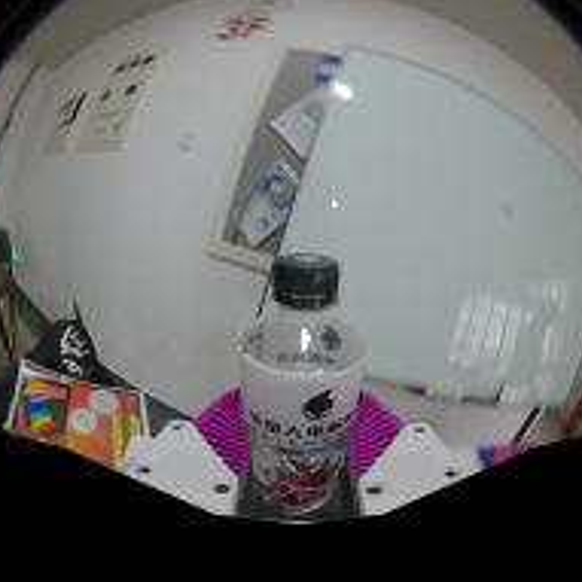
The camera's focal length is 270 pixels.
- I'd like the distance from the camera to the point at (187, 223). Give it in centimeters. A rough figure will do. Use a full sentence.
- The point at (187, 223) lies at roughly 105 centimeters from the camera.
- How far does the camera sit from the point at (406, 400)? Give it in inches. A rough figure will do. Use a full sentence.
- The point at (406, 400) has a depth from the camera of 38 inches.
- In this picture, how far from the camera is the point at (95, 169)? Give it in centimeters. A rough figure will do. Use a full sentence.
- Measured from the camera, the point at (95, 169) is 109 centimeters away.
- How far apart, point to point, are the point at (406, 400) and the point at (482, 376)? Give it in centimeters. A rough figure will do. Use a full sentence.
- The vector from the point at (406, 400) to the point at (482, 376) has a length of 49 centimeters.
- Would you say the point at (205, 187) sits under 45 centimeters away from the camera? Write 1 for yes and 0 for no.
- 0
